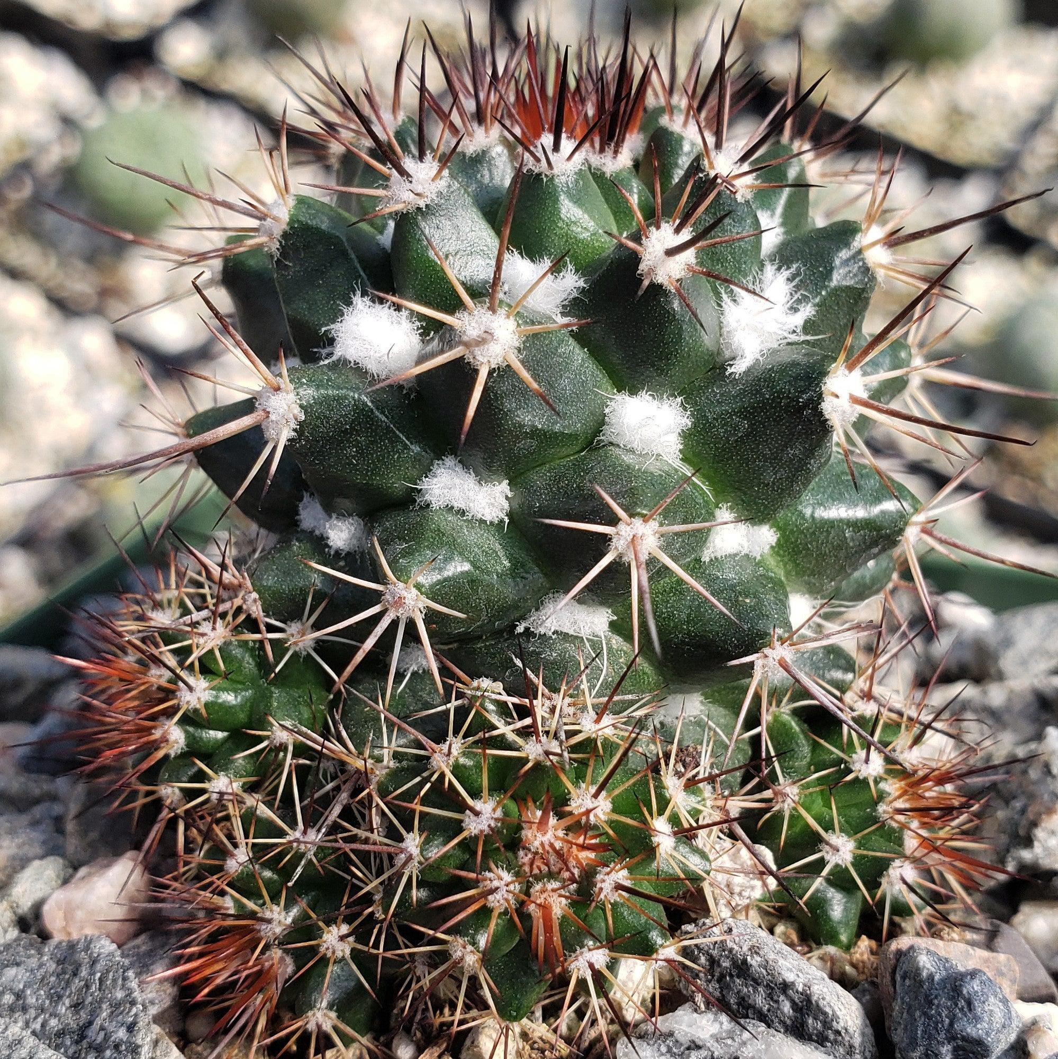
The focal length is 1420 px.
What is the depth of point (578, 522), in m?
0.088
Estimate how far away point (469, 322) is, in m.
0.086
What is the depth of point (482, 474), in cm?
9.2
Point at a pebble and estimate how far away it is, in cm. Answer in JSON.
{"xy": [951, 952], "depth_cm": 9.7}
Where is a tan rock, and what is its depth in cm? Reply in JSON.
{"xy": [99, 900], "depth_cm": 10.3}
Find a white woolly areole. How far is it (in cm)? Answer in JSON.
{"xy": [761, 319], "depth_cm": 9.2}
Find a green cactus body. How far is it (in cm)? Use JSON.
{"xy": [540, 567], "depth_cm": 9.2}
